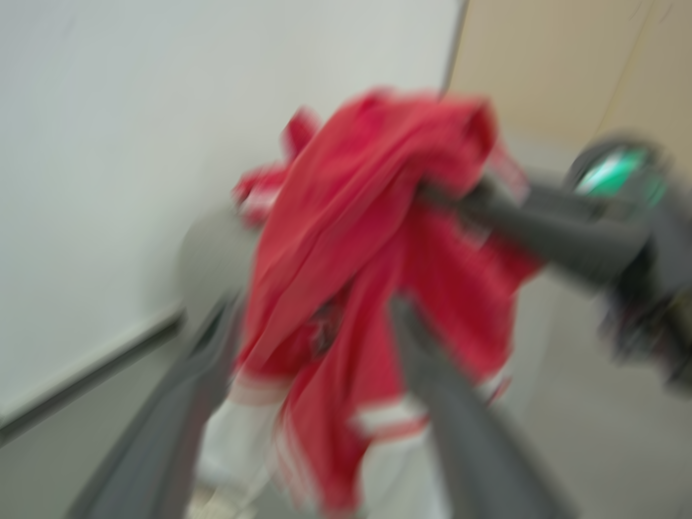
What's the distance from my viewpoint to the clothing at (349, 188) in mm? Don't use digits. one hundred twenty-seven millimetres
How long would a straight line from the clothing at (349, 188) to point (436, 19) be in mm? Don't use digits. one thousand five hundred ten millimetres
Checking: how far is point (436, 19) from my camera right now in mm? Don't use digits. one thousand three hundred thirty-six millimetres
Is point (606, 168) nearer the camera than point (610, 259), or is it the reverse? point (610, 259)
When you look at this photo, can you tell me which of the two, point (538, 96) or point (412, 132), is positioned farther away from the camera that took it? point (538, 96)
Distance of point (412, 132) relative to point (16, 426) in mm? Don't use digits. eight hundred eight millimetres
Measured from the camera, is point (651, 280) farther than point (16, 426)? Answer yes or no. no
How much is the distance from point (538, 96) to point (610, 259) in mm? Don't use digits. one thousand six hundred nine millimetres
